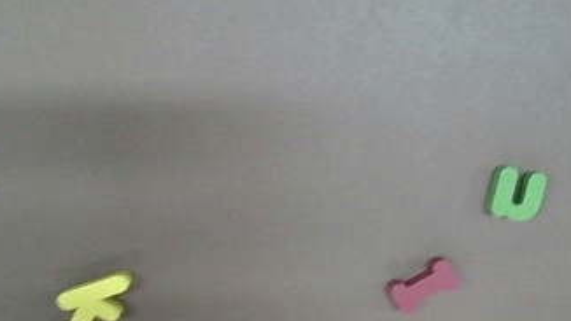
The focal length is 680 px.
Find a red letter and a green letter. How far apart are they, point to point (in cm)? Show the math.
Red letter: pixel (422, 285), depth ≈ 32.8 cm
Green letter: pixel (517, 193), depth ≈ 32.6 cm
Offset across the image ≈ 6.3 cm
Depth offset = 32.8 − 32.6 = 0.2 cm
Straight-line distance = √(offset across the image² + depth offset²) = √(6.3² + 0.2²) = 6.3 cm
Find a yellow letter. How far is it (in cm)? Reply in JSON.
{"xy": [97, 299], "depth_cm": 31.5}
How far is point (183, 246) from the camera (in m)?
0.320
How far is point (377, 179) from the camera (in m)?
0.320
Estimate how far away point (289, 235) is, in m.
0.323
